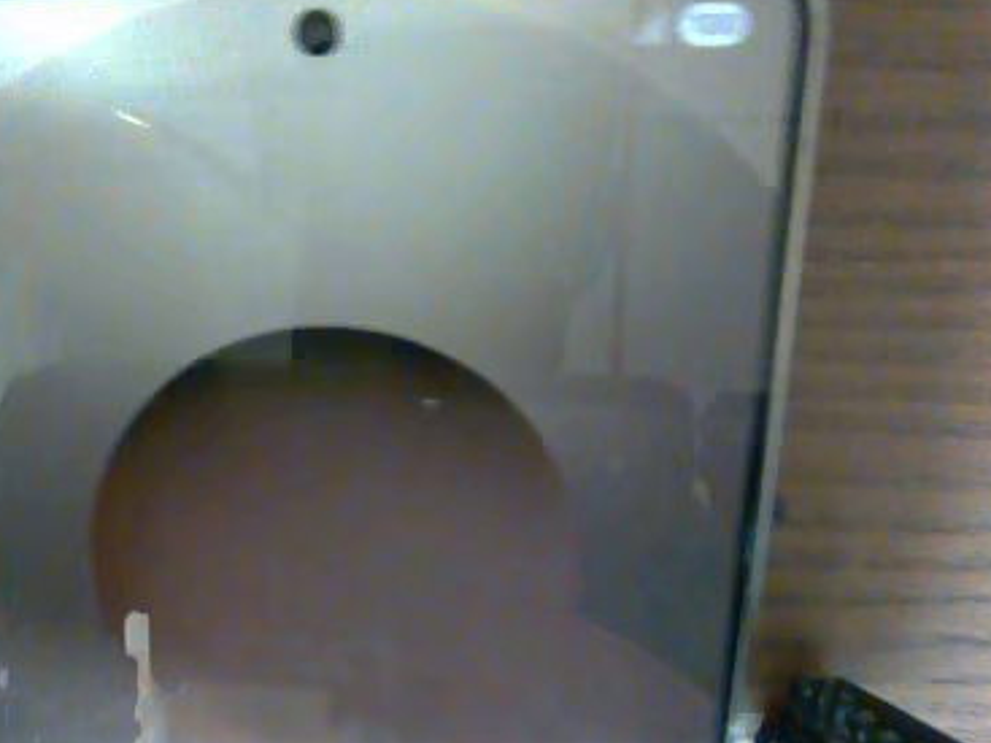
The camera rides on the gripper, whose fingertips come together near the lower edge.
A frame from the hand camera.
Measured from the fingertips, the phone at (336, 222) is 5 centimeters away.
